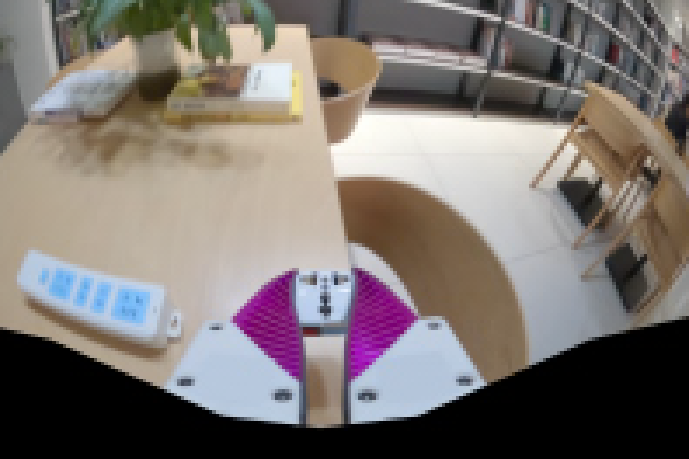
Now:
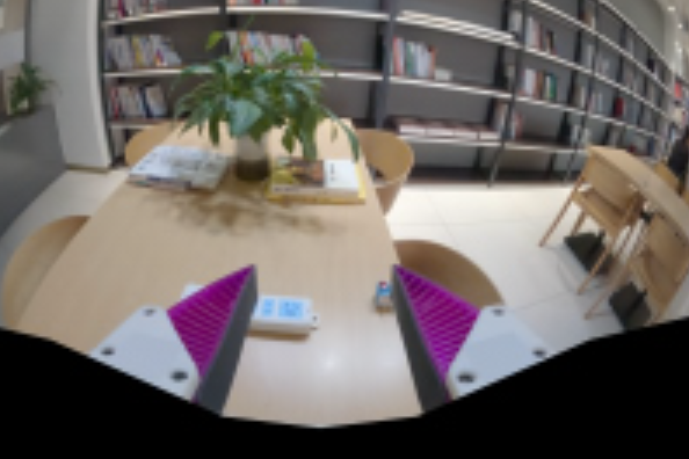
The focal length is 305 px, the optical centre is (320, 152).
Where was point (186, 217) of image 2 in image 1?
[67, 155]
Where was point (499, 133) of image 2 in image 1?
[486, 59]
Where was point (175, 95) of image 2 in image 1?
hidden
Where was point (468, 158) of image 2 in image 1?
[451, 84]
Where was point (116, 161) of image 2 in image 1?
hidden
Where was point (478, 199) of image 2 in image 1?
[462, 129]
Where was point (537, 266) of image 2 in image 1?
[529, 209]
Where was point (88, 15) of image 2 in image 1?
out of view
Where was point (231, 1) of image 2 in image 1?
out of view
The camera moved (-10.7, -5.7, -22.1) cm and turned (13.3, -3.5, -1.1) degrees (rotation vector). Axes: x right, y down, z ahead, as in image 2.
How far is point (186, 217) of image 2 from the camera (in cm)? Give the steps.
In image 1: (67, 155)
Lens distortion: too large to triangulate
Depth ≈ 60.8 cm
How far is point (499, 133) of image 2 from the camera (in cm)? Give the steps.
In image 1: (486, 59)
Lens distortion: too large to triangulate
Depth ≈ 222.6 cm
